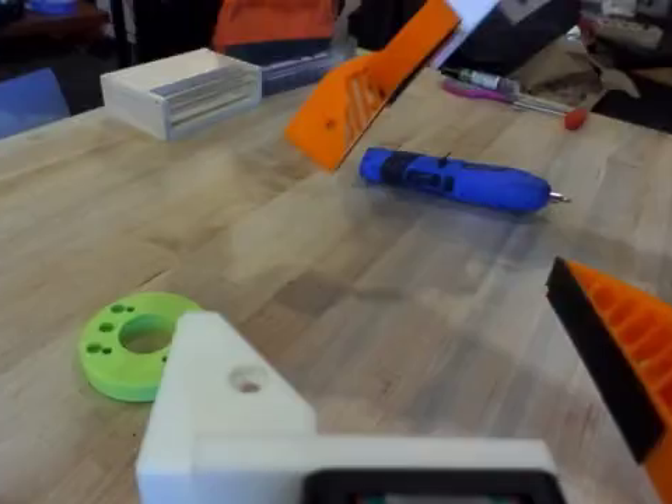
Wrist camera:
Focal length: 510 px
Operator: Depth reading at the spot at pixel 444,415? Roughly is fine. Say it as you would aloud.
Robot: Thirty-four centimetres
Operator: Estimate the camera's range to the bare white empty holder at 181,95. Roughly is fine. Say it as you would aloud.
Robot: Sixty-two centimetres
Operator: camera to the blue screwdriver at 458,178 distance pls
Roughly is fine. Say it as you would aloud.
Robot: Fifty-five centimetres
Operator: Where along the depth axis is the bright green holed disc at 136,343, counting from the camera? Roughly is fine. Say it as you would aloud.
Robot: Thirty-six centimetres
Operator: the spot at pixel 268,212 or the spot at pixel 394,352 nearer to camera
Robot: The spot at pixel 394,352
